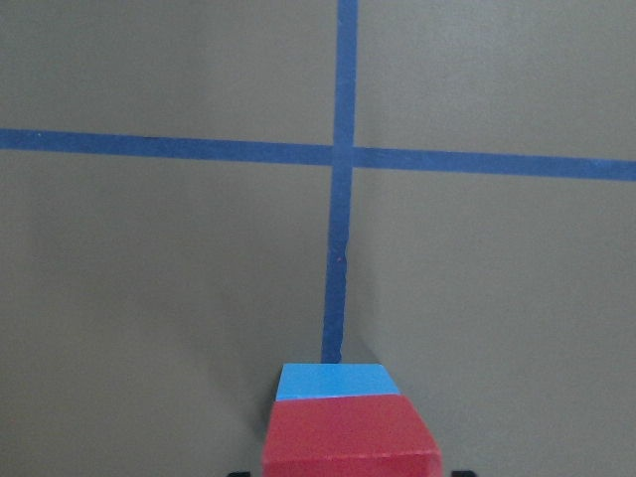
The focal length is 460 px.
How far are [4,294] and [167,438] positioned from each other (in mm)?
103

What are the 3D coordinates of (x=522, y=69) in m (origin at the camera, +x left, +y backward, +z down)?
(-0.099, -0.223, -0.083)

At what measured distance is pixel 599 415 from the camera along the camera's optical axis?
0.724 ft

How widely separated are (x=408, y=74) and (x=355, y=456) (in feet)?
0.565

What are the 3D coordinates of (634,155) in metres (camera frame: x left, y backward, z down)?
(-0.154, -0.223, -0.041)

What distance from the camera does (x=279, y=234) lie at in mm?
220

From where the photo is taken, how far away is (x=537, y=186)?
222mm

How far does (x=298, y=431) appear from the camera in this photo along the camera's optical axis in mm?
141

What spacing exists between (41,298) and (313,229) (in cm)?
13.4

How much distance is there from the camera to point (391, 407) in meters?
0.158

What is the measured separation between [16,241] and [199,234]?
8.7 cm

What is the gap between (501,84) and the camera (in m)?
0.223

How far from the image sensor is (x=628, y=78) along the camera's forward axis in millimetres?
223

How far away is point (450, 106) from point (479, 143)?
2.3 cm

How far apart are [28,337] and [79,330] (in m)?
0.024

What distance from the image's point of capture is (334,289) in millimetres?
220

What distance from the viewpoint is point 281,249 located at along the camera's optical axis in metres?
0.220

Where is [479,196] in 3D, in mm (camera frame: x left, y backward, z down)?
(-78, -222, -21)
